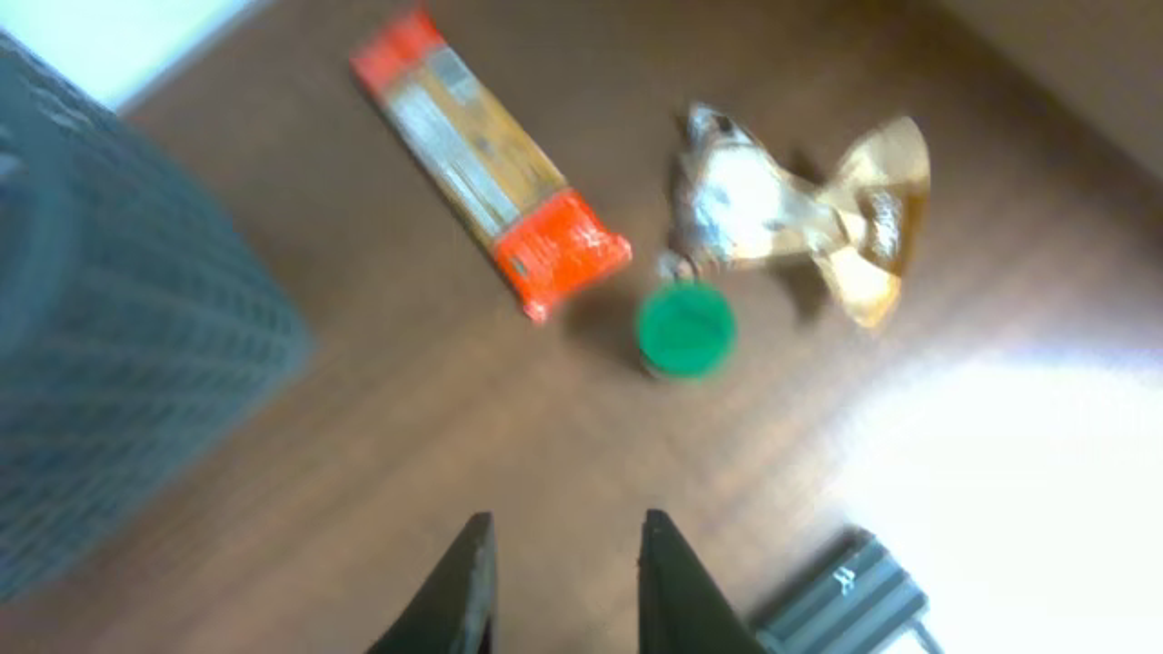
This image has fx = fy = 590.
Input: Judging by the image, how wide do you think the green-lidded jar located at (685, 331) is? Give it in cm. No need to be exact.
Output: about 7 cm
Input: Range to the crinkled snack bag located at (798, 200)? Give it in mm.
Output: about 446 mm
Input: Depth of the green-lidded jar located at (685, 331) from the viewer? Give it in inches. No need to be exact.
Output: about 16 in
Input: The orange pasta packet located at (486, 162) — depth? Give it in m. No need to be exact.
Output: about 0.50 m
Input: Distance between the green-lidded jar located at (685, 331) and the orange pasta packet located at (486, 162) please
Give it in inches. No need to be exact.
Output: about 9 in
